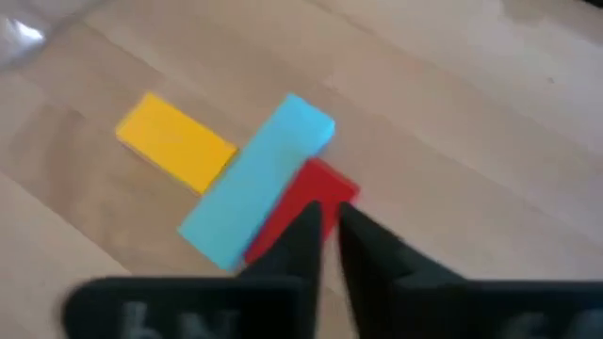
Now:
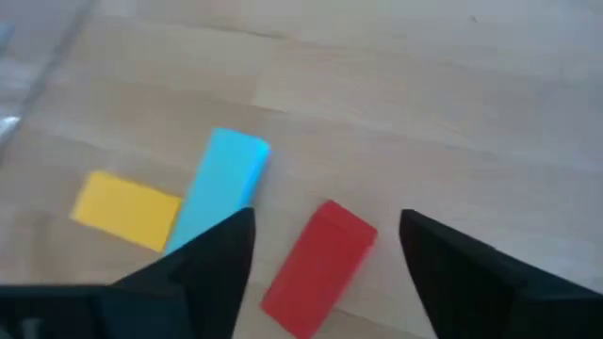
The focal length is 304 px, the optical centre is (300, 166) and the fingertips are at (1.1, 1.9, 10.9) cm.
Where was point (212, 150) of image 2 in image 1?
[282, 113]
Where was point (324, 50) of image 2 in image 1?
[407, 62]
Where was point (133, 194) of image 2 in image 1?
[188, 128]
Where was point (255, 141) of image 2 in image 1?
[326, 119]
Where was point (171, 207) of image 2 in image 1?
[224, 154]
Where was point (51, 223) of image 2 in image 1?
[82, 128]
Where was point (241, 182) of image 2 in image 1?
[301, 151]
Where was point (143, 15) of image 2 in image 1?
out of view
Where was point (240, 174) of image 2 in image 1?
[303, 145]
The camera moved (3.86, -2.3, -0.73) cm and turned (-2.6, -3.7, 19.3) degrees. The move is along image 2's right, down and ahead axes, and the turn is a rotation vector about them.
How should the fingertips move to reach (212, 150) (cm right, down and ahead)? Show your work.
In image 1: (282, 113)
Lens distortion: small
Corrected for the turn = (282, 113) rotated by (2.6, 3.7, -19.3) degrees = (282, 105)
Disparity in x = 282 - 212 = 70 px
Pixels from centre = 282 - 300 = -18 px
Depth = (focal length * move right - pixels from centre * move ahead) / disparity = (304 * 3.86 - (-18) * (-0.73)) / 70 = (1173.44 - 13.14) / 70 = 1160.3 / 70 = 16.6 cm
Right of the camera = (x - centre x) * depth / focal length = (212 - 300) * 16.6 / 304 = -4.8 cm
Down from the camera = (y - centre y) * depth / focal length = (150 - 166) * 16.6 / 304 = -0.9 cm
Offset = (right, down, depth) - fingertips = (-4.8, -0.9, 16.6) - (1.1, 1.9, 10.9) = (-5.9, -2.8, 5.7) cm
Would closing now pinch that exact spot? no
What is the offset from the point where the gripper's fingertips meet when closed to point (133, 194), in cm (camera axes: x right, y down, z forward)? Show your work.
In image 1: (188, 128)
Lens distortion: small
Corrected for the turn = (188, 128) rotated by (2.6, 3.7, -19.3) degrees = (201, 150)
Disparity in x = 201 - 133 = 68 px
Pixels from centre = 201 - 300 = -99 px
Depth = (focal length * move right - pixels from centre * move ahead) / disparity = (304 * 3.86 - (-99) * (-0.73)) / 68 = (1173.44 - 72.27) / 68 = 1101.17 / 68 = 16.2 cm
Right of the camera = (x - centre x) * depth / focal length = (133 - 300) * 16.2 / 304 = -8.9 cm
Down from the camera = (y - centre y) * depth / focal length = (194 - 166) * 16.2 / 304 = 1.5 cm
Offset = (right, down, depth) - fingertips = (-8.9, 1.5, 16.2) - (1.1, 1.9, 10.9) = (-10.0, -0.4, 5.3) cm
Would closing now pinch that exact spot? no
